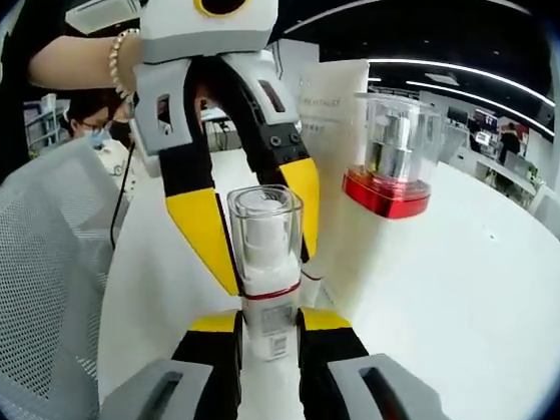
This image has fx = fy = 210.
Tell me: the red-collared bottle @ (387, 166) or the surface at (107, 246), which is nearer the camera?
A: the surface at (107, 246)
B: the red-collared bottle @ (387, 166)

B

Tell me: the surface at (180, 383) or the surface at (375, 68), which is nearer the camera?
A: the surface at (180, 383)
B: the surface at (375, 68)

A

Tell me: the surface at (176, 256) or the surface at (168, 86), which is nearer the camera?
A: the surface at (168, 86)
B: the surface at (176, 256)

A

